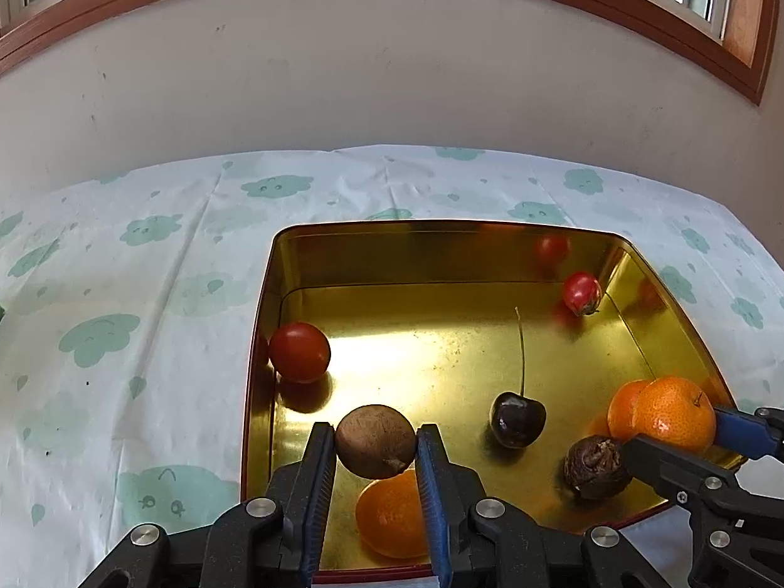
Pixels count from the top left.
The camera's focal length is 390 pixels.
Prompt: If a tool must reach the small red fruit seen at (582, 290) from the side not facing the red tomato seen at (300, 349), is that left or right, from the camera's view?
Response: right

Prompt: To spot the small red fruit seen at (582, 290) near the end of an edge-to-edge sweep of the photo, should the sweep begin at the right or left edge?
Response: left

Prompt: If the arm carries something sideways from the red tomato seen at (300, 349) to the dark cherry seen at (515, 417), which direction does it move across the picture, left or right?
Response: right

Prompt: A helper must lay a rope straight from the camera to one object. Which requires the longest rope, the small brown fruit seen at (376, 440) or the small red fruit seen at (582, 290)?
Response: the small red fruit

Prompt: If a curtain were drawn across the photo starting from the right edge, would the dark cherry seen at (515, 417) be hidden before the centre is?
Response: yes

